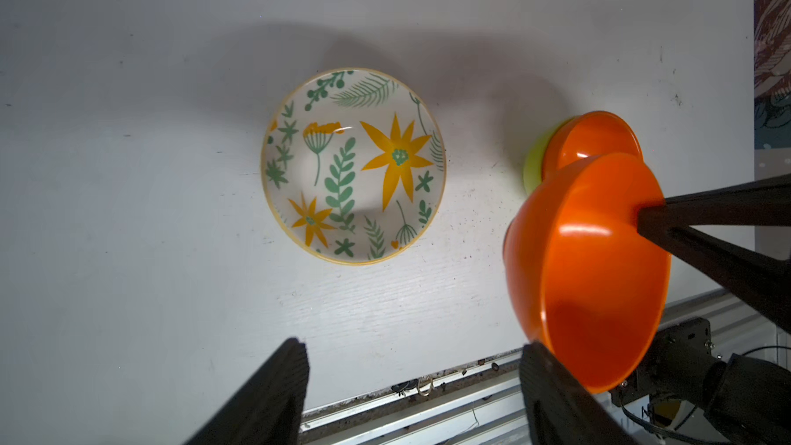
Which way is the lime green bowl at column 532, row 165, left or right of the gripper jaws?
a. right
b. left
a. right
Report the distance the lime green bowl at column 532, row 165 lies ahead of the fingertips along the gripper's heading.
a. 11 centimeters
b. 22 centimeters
b. 22 centimeters
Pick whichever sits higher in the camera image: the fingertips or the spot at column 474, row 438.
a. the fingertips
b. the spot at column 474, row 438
a. the fingertips
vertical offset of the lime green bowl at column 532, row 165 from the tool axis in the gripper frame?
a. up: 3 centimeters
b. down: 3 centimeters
b. down: 3 centimeters
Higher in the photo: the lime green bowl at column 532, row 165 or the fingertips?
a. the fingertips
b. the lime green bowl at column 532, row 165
b. the lime green bowl at column 532, row 165
